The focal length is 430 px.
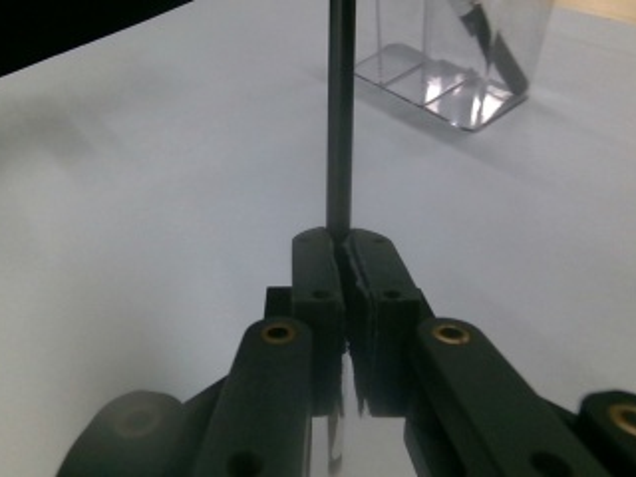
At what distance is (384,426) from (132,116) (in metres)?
0.311

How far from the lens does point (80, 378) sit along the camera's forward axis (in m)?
0.198

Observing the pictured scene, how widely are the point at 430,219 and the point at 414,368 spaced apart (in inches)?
6.77

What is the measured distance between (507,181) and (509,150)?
0.029 m

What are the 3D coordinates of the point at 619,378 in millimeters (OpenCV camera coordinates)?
(114, 53, 168)

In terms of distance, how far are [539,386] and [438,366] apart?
0.436ft

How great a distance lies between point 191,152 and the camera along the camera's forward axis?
30.5cm

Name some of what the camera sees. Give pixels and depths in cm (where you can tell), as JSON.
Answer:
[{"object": "stick", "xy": [336, 110]}, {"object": "organizer", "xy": [464, 52], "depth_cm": 24.2}]

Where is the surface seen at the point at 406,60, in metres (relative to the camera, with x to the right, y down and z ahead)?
(0.057, -0.116, 0.283)

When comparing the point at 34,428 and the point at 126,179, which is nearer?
the point at 34,428

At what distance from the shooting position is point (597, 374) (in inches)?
6.68

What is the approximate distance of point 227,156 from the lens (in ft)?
0.969

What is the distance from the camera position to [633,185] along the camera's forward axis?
0.750 feet

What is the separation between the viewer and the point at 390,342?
0.244ft

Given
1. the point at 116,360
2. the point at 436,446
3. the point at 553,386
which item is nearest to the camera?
the point at 436,446

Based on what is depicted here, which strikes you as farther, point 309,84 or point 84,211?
point 309,84

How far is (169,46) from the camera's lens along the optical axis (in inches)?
16.94

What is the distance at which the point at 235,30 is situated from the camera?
43.2cm
